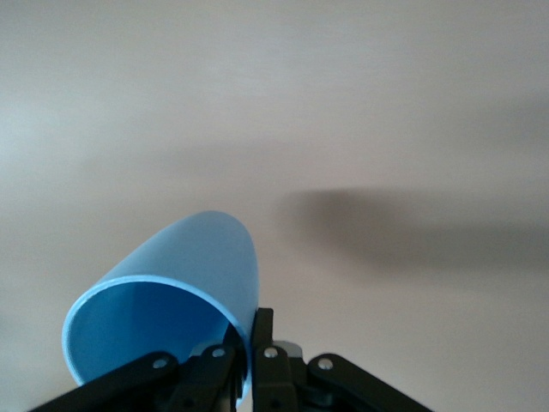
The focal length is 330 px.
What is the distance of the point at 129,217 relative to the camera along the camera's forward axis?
15.63 inches

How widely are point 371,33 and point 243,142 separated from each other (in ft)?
0.446

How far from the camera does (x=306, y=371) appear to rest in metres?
0.111

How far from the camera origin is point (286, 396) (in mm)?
89

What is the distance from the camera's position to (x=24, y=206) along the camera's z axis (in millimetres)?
487

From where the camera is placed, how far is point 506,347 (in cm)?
26.6

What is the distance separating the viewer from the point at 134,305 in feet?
0.564

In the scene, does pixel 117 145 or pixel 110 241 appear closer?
pixel 117 145

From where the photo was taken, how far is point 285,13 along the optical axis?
250 millimetres

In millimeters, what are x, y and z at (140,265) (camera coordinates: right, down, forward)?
(-52, 22, 127)

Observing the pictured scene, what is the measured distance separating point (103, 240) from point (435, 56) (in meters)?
0.421

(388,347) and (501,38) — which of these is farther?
(388,347)

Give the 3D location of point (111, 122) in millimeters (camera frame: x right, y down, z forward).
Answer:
(-180, -93, 359)

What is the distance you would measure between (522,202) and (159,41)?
0.324 m

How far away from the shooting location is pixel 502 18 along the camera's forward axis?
20.0cm

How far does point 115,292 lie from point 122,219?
27.3 cm

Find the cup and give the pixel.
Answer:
(179, 292)

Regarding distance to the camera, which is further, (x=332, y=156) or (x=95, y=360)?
(x=332, y=156)
